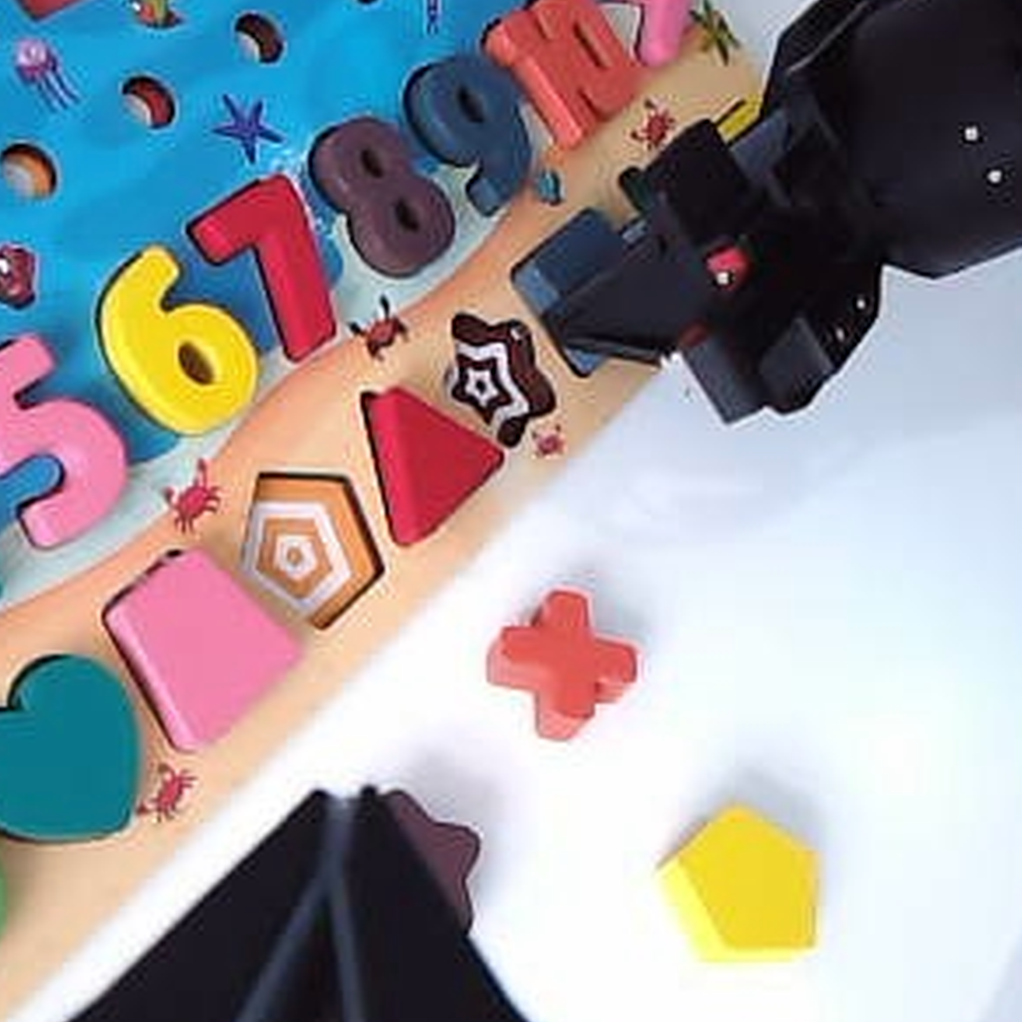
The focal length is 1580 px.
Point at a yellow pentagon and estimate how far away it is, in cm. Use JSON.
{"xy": [743, 876], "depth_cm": 35.4}
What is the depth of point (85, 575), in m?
0.317
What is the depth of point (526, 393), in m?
0.390
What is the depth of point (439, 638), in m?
0.360
